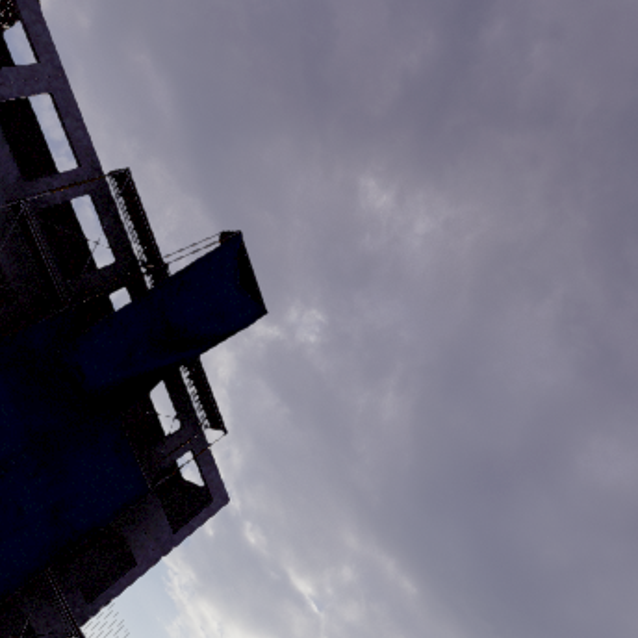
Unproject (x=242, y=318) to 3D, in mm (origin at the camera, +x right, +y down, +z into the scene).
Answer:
(-3361, -151, 27117)

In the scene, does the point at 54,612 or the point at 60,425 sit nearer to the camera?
the point at 60,425

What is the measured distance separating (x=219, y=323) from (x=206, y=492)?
9531mm

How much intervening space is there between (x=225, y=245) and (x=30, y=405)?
9.55m

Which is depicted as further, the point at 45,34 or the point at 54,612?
the point at 54,612

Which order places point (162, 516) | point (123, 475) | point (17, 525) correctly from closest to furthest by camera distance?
point (17, 525) < point (123, 475) < point (162, 516)

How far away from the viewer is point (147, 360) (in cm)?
2386

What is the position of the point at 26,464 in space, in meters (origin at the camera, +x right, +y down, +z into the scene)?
(-9.76, 4.78, 21.68)

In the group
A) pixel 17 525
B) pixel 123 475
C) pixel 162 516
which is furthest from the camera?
pixel 162 516

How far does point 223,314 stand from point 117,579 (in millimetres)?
11473

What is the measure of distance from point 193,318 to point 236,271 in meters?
2.92

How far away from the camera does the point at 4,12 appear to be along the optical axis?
32944mm

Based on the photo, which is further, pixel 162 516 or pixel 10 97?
pixel 162 516

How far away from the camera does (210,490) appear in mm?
28979

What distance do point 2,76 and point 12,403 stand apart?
11.5m

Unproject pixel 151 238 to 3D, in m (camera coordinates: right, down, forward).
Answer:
(-6.61, -3.31, 24.14)

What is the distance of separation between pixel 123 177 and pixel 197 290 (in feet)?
17.6

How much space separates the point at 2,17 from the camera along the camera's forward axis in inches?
1313

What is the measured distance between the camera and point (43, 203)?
22911 mm

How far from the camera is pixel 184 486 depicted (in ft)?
105

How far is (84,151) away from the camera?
2375cm

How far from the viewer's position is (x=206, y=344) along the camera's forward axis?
84.6 feet

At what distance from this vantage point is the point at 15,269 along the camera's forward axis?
73.8 ft
